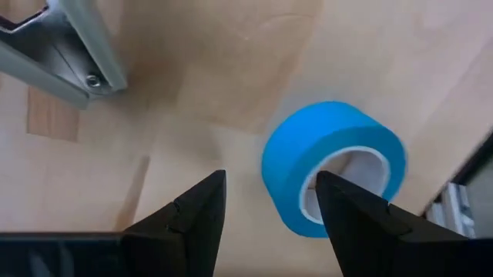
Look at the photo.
Q1. What's the horizontal offset of the blue tape roll from the tool tip in this view?
A: 2 centimetres to the left
B: 2 centimetres to the right
A1. B: 2 centimetres to the right

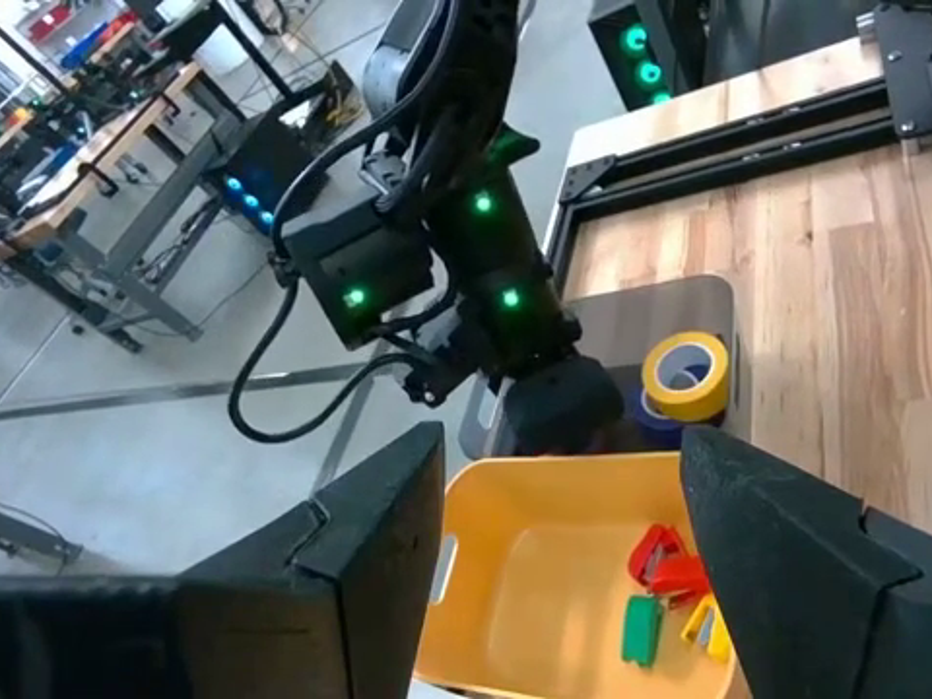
Q2. What's the horizontal offset of the yellow roll from the tool tip in this view?
A: 11 centimetres to the left
B: 11 centimetres to the right
A2. B: 11 centimetres to the right

